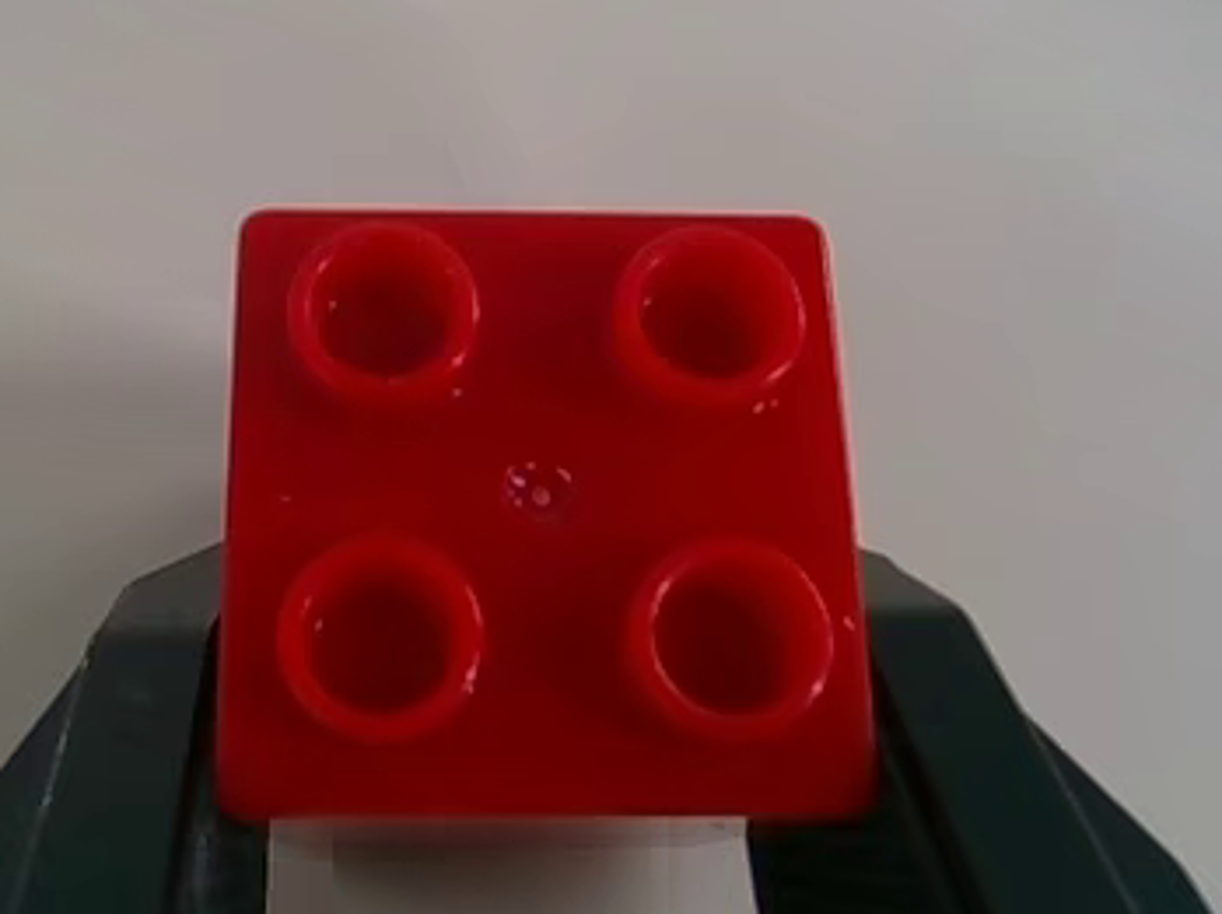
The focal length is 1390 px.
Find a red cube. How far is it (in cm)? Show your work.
Location: (540, 530)
Edge pixels: (229, 514), (852, 514)
Apparent span = 852 - 229 = 623 px
Actual span ≈ 3.3 cm
Distance from the camera = focal length * actual span / apparent span = 1390 * 3.3 / 623 = 7.4 cm
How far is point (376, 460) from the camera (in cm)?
7.3
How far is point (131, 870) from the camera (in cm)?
6.1
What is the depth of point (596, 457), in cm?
7.3
